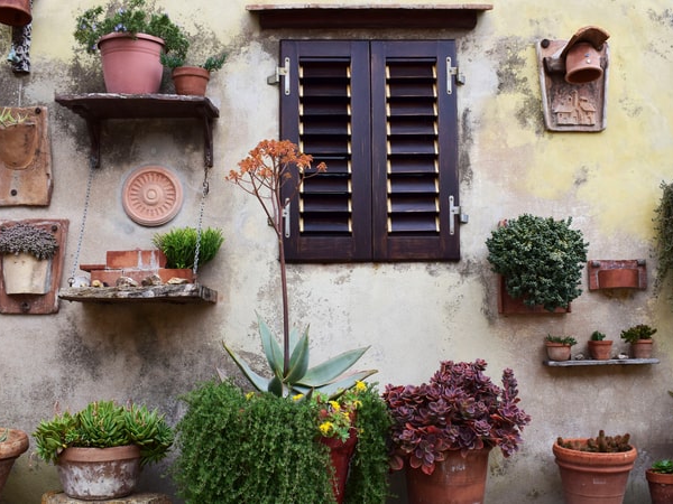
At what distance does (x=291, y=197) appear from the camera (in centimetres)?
486

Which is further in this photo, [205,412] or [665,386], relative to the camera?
[665,386]

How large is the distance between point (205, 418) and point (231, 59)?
244 cm

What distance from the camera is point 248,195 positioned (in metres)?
5.35

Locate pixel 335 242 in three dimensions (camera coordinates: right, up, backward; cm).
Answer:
(0, 6, -527)

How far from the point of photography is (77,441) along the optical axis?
180 inches

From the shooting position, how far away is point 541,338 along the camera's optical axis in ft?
17.4

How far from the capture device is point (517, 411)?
4.58 meters

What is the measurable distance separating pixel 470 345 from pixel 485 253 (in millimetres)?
600

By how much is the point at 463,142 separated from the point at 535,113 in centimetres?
52

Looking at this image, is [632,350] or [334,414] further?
[632,350]

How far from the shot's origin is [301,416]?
4.17 m

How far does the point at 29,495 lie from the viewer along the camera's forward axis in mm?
5158

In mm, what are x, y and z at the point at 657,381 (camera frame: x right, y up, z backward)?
(2079, -838, -5317)

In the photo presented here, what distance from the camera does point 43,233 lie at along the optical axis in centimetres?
524

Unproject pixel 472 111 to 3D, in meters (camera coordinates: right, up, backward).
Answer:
(0.90, 0.93, -5.45)

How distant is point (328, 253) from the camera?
207 inches

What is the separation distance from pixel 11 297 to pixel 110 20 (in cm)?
183

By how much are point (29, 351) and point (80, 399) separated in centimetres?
44

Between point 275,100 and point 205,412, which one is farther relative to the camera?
point 275,100

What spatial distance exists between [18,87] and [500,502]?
13.4ft
